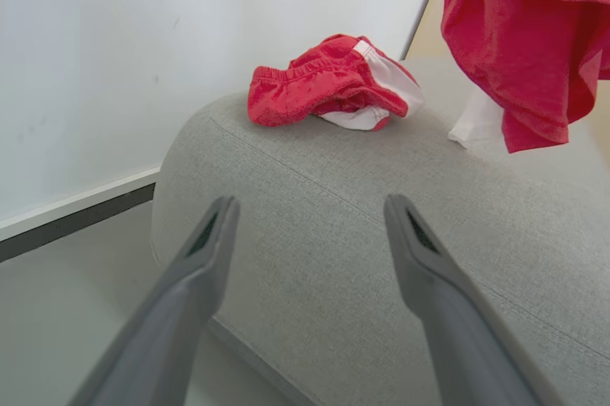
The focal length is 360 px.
What's the depth to the red garment at (x=343, y=82)? (Unit: cm) Answer in a sentence.
=> Along the camera's viewing axis, the red garment at (x=343, y=82) is 35.4cm out.
Give the true size of the red garment at (x=343, y=82) along its longest axis. (Unit: cm) Answer in a sentence.
=> The physical length of the red garment at (x=343, y=82) comes to roughly 18.5cm.
